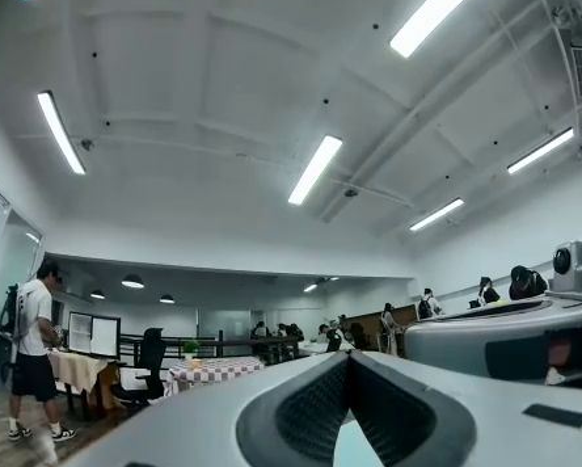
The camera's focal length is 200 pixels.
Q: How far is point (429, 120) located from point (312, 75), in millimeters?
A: 1482 mm
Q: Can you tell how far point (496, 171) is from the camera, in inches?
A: 88.6 in
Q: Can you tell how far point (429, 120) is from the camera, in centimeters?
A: 190.5 cm
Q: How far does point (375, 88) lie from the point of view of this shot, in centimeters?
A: 194.0 cm
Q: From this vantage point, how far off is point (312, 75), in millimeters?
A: 1955 mm
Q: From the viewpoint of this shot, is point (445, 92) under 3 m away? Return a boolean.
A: True
